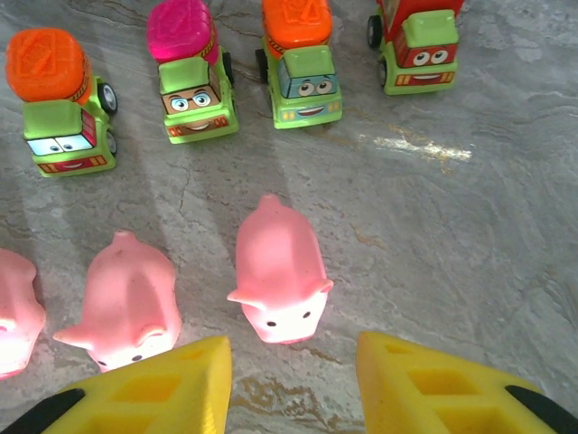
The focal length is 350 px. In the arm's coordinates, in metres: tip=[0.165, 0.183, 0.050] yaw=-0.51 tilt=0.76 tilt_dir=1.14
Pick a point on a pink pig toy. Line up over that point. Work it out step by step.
Pink pig toy: pixel (284, 285)
Spot straight below the gripper: (300, 347)
Error right in the picture ≈ -0.004 m
Error up in the picture ≈ 0.019 m
Picture right, in the arm's axes = (cos(yaw), sin(yaw)) = (cos(-0.51), sin(-0.51)) = (0.873, -0.488)
Picture up, in the arm's axes = (-sin(yaw), cos(yaw)) = (0.488, 0.873)
Move = error right × picture right + error up × picture up = -0.004 × (0.873, -0.488) + 0.019 × (0.488, 0.873) = (0.006, 0.019) m
New position = tip + move = (0.165, 0.183) + (0.006, 0.019) = (0.171, 0.202) m
Distance to move = √(0.006² + 0.019²) = 0.01992 m
Lined up to begin with (within 0.02 m)? 0.01992 < 0.02, so yes
